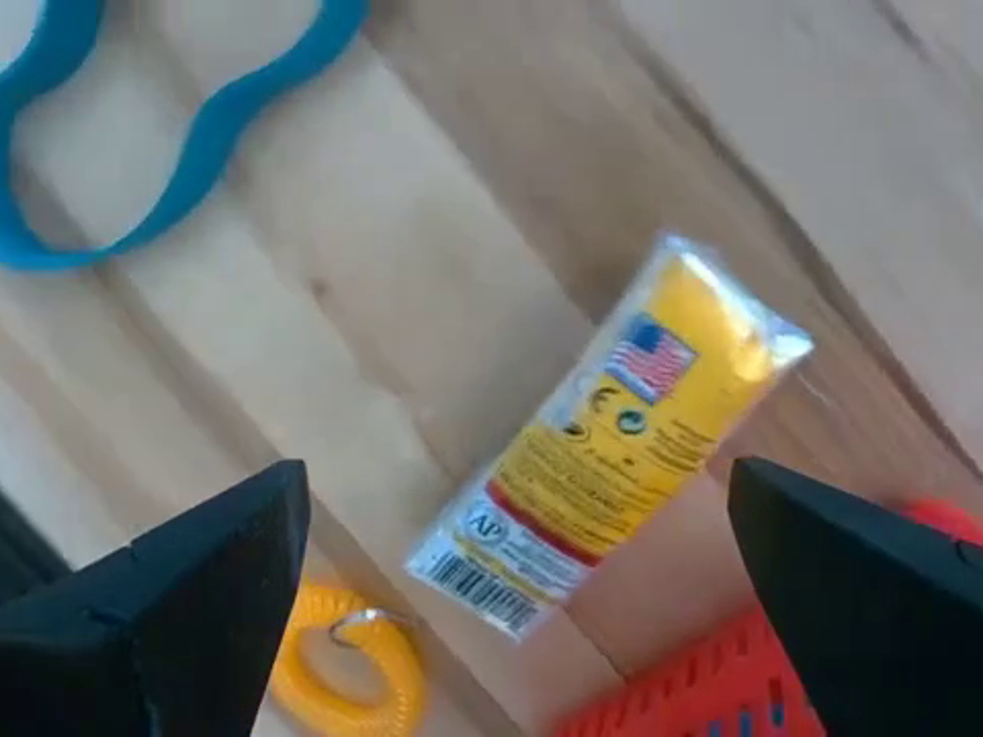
To pick up the yellow packet located at 607,445, how wide is it across?
32 millimeters
